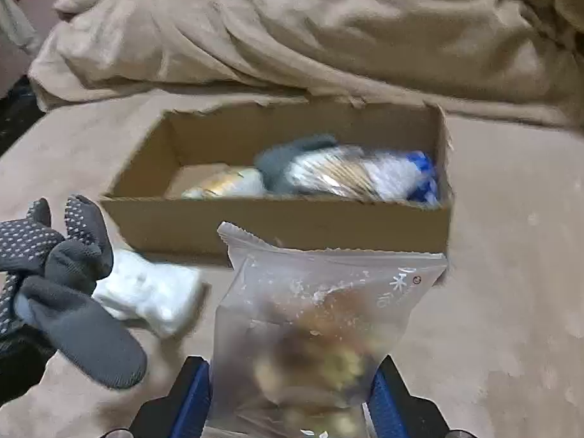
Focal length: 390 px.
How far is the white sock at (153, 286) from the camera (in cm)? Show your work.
Physical span ≈ 4.4 cm
Opposite edges: (138, 321), (164, 263)
Apparent span = √((164 − 138)² + (321 − 263)²) = 64 px
Depth = focal length × physical span ÷ apparent span = 390 × 4.4 ÷ 64 = 26.8 cm
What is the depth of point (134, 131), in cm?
48.1
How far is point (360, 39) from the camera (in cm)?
37.0
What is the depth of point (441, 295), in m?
0.25
